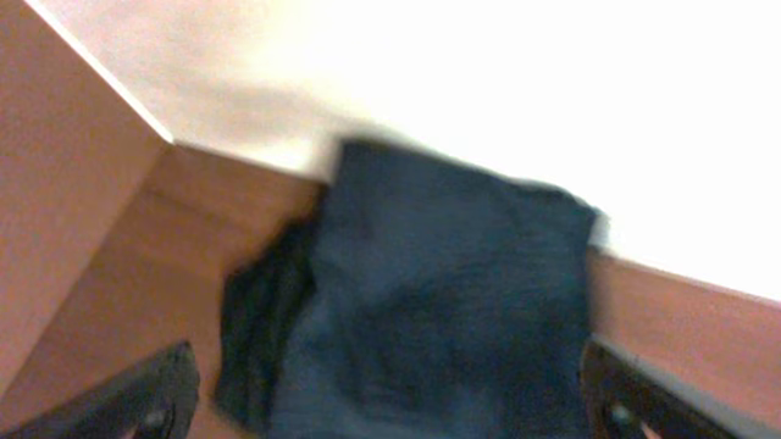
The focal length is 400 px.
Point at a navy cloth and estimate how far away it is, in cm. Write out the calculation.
Location: (435, 342)
Edges: (315, 289), (585, 298)
Size in pixels = √((585 - 315)² + (298 - 289)²) = 270 px
Real size ≈ 22.4 cm
Depth = focal length × real size / size in pixels = 400 × 22.4 / 270 = 33.2 cm
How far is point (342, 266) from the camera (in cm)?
33.8
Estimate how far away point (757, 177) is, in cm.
25.4
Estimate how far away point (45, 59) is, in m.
0.35
